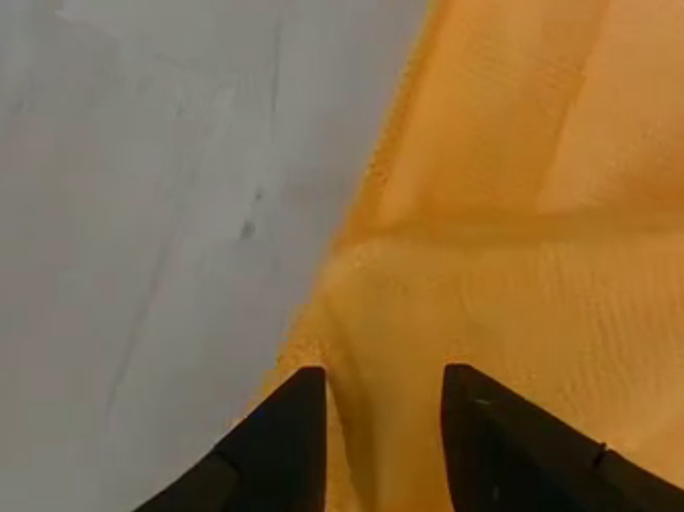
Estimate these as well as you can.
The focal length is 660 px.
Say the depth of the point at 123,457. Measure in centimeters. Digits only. 13.9
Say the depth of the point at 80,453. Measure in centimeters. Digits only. 13.9
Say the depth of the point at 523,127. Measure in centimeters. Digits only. 13.9
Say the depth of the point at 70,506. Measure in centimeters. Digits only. 13.8
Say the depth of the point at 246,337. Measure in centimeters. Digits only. 14.0
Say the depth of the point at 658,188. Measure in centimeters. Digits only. 13.6
